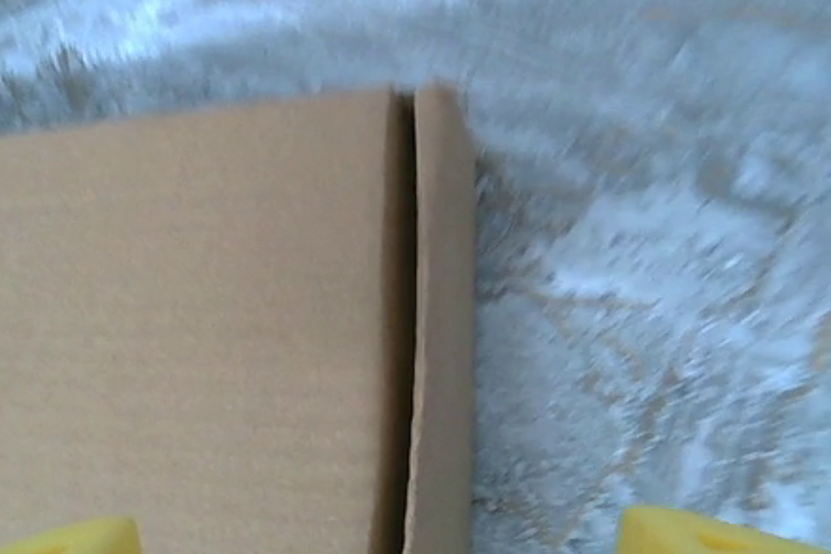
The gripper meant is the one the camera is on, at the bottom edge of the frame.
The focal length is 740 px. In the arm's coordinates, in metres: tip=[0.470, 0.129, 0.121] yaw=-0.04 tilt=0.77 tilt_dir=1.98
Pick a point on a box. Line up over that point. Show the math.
Box: pixel (85, 343)
Where the gripper would land: (538, 491)
Gap right in the picture ≈ -0.100 m
Gap up in the picture ≈ 0.039 m
Picture right, in the arm's axes = (cos(yaw), sin(yaw)) = (cos(-0.04), sin(-0.04)) = (0.999, -0.040)
Picture up, in the arm's axes = (-sin(yaw), cos(yaw)) = (0.040, 0.999)
Move = gap right * picture right + gap up * picture up = -0.100 * (0.999, -0.040) + 0.039 * (0.040, 0.999) = (-0.098, 0.043) m
Target = tip + move = (0.470, 0.129) + (-0.098, 0.043) = (0.372, 0.172) m
Distance to move = sqrt((-0.098)^2 + 0.043^2) = 0.107 m
Lined up to begin with (within 0.02 m)? 0.107 >= 0.02, so no
